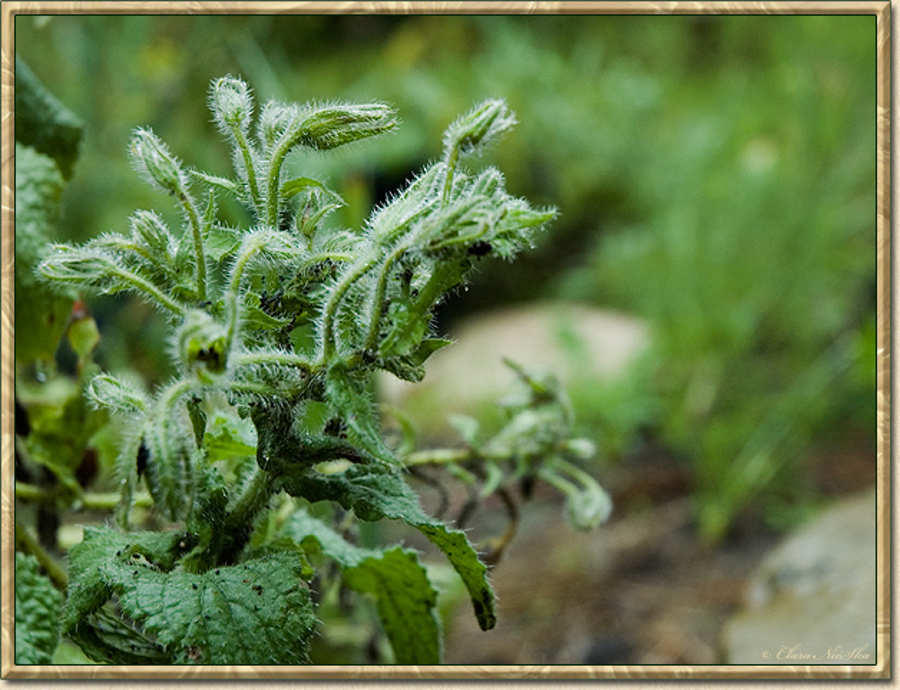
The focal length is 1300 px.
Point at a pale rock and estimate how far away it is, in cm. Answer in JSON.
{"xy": [525, 346], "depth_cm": 104.0}
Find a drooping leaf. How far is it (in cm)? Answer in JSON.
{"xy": [189, 601], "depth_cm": 33.4}
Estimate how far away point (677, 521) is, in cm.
85.5
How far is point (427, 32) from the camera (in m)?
1.412
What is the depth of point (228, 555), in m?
0.362
